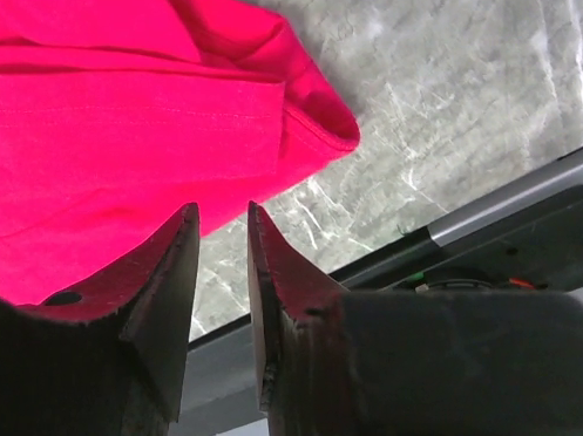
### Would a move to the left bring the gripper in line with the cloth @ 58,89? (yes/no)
Yes.

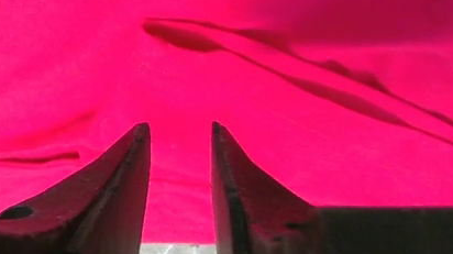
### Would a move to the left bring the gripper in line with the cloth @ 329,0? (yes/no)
No.

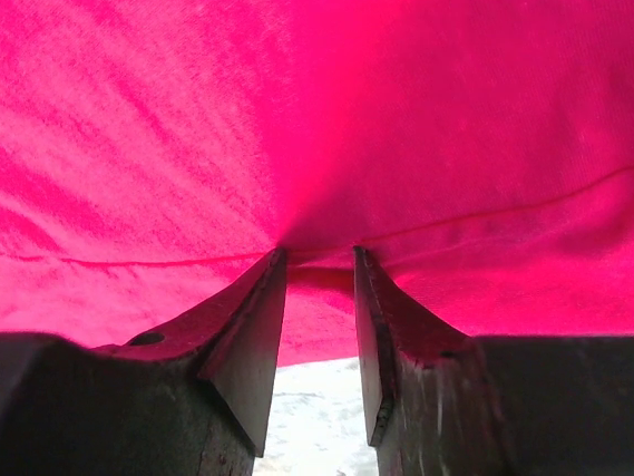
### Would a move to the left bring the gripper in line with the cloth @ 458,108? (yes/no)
No.

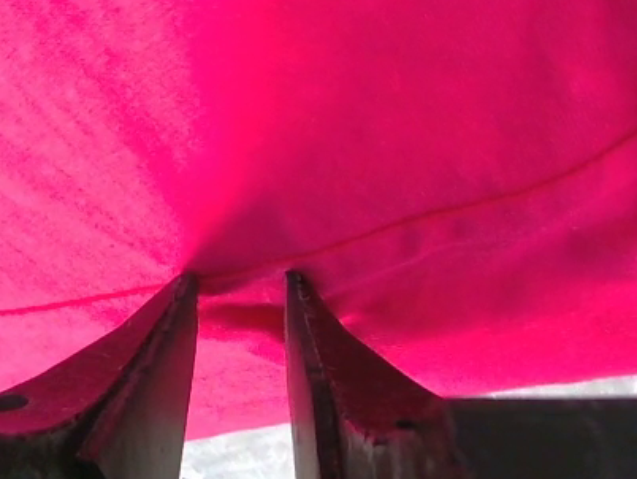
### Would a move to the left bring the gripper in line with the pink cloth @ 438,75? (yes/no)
No.

